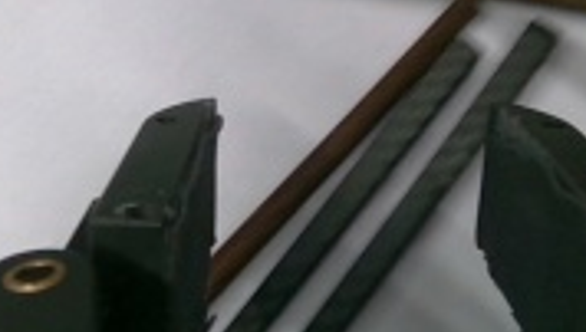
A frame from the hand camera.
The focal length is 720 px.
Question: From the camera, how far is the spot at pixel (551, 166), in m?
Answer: 0.079 m

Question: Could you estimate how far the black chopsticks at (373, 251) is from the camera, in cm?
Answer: 12.3 cm

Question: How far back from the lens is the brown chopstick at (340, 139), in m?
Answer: 0.129 m

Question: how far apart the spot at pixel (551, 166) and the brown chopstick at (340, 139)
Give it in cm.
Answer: 5.3 cm

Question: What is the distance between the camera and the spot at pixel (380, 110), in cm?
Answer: 13.0 cm

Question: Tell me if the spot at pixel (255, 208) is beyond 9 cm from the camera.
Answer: yes

